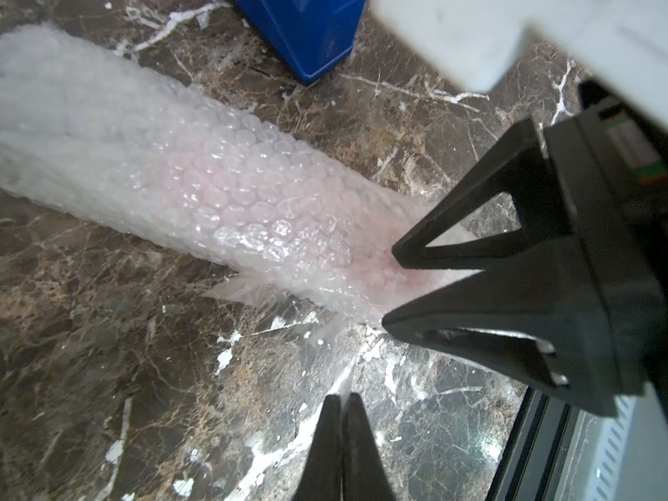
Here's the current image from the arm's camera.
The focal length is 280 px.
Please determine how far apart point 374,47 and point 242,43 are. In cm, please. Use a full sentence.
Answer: Between point 374,47 and point 242,43, the distance is 11.7 cm.
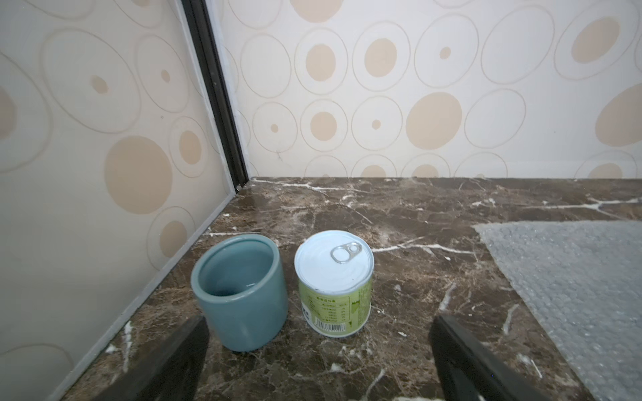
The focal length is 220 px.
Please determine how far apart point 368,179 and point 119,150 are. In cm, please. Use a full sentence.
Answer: Between point 368,179 and point 119,150, the distance is 40.6 cm.
